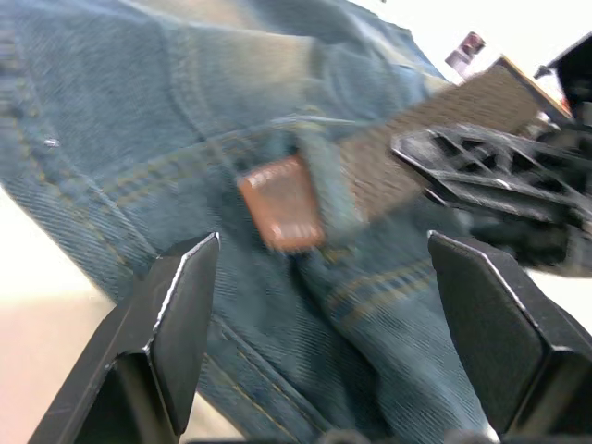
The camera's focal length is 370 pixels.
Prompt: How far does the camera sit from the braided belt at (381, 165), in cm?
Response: ~13.6 cm

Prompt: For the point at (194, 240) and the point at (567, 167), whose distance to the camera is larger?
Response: the point at (567, 167)

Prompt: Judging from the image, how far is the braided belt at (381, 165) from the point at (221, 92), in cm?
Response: ~7.9 cm

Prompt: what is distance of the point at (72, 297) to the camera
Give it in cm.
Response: ~9.1 cm

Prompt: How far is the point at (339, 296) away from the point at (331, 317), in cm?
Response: ~0.8 cm

